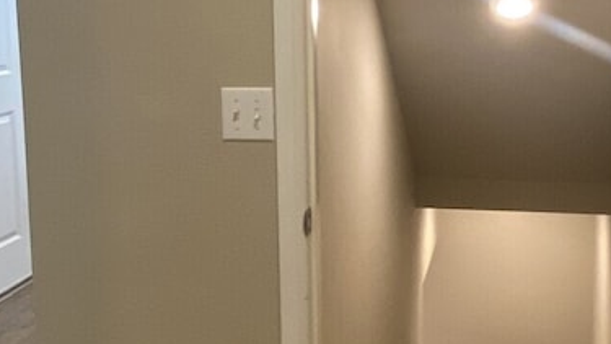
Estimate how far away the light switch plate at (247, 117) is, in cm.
193.1
